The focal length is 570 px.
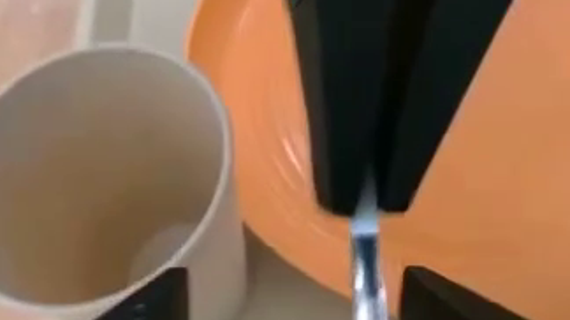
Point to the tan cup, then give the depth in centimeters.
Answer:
(90, 181), 19.5 centimeters

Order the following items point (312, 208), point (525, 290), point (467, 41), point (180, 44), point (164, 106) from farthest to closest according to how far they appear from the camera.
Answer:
point (180, 44), point (312, 208), point (525, 290), point (164, 106), point (467, 41)

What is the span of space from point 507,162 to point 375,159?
0.178 metres

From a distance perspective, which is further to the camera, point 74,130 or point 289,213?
point 289,213

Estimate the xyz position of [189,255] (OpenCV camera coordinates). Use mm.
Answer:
(-23, 23, 135)

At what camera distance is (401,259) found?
0.726 ft

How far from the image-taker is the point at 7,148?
6.46 inches

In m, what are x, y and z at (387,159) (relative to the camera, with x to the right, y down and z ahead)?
(0.014, 0.000, 0.081)

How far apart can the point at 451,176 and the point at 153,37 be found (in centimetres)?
16.8

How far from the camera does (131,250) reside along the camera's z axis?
0.234 meters

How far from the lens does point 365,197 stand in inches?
3.23

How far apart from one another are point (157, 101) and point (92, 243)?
6.9 centimetres

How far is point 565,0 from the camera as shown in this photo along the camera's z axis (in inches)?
10.74

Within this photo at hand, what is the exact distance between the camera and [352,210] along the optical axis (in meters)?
0.082

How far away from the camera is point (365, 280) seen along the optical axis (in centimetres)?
7.7

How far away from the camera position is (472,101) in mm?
259

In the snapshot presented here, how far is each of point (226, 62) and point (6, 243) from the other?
0.134 m

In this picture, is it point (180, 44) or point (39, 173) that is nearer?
point (39, 173)
